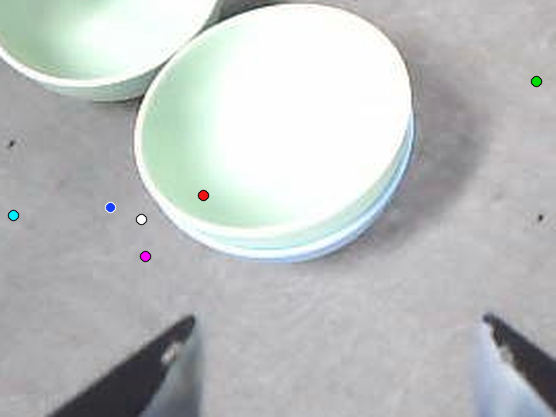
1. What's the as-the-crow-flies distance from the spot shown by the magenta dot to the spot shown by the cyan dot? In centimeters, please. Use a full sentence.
The real-world distance between the spot shown by the magenta dot and the spot shown by the cyan dot is approximately 8.2 cm.
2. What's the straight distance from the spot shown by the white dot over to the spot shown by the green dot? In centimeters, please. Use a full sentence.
Measured point to point, the spot shown by the white dot and the spot shown by the green dot are 22.8 cm apart.
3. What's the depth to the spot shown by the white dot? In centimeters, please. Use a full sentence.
The spot shown by the white dot has a depth from the camera of 51.2 cm.
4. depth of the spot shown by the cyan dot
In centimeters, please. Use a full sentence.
The distance between the lens and the spot shown by the cyan dot is 52.6 cm.
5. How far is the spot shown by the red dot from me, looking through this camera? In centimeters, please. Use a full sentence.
Relative to the camera, the spot shown by the red dot sits at a depth of 47.7 cm.
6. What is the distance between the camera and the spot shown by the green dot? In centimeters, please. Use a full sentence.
From the lens, the spot shown by the green dot is about 50.0 cm away.
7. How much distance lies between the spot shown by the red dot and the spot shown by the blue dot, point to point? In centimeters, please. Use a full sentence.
The segment joining the spot shown by the red dot and the spot shown by the blue dot has a length of 6.8 cm.
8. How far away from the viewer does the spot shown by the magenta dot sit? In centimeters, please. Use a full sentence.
The estimated depth of the spot shown by the magenta dot from the camera is 50.2 cm.
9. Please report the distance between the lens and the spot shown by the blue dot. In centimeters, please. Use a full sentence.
The distance from the camera to the spot shown by the blue dot is 51.8 cm.
